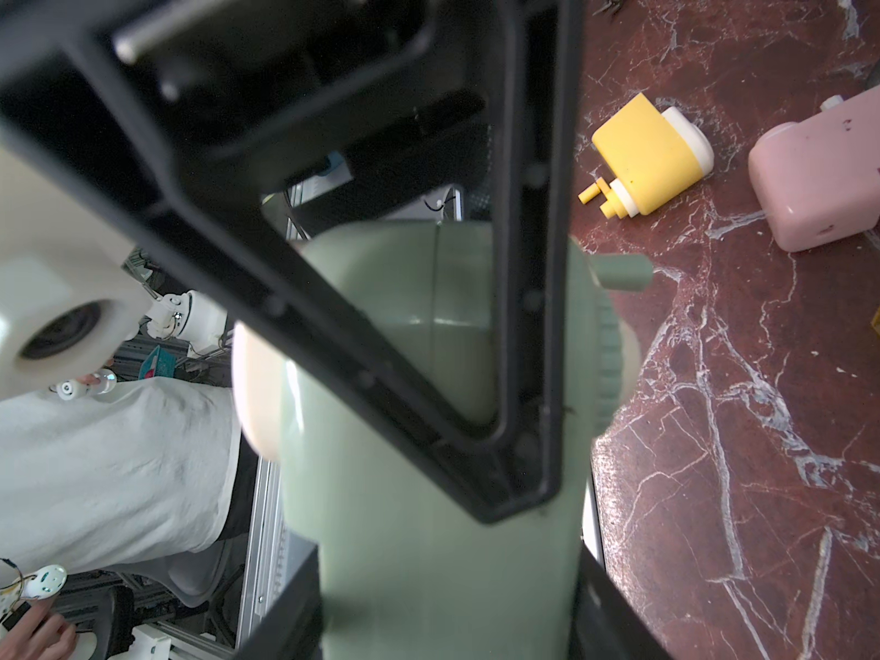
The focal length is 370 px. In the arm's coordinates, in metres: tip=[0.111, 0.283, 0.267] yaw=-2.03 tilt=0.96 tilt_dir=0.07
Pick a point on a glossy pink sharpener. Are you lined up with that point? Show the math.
Glossy pink sharpener: at (840, 171)
Where the gripper would land if lowered straight down: (641, 486)
Error right in the picture ≈ 0.146 m
Error up in the picture ≈ 0.172 m
Picture right, in the arm's axes = (cos(yaw), sin(yaw)) = (cos(-2.03), sin(-2.03)) = (-0.443, -0.896)
Picture up, in the arm's axes = (-sin(yaw), cos(yaw)) = (0.896, -0.443)
Move = error right · picture right + error up · picture up = 0.146 · (-0.443, -0.896) + 0.172 · (0.896, -0.443) = (0.089, -0.207) m
Target = tip + move = (0.111, 0.283) + (0.089, -0.207) = (0.200, 0.076) m
Distance to move = √(0.089² + (-0.207)²) = 0.225 m
Lined up (within 0.02 m)? 0.225 ≥ 0.02, so no
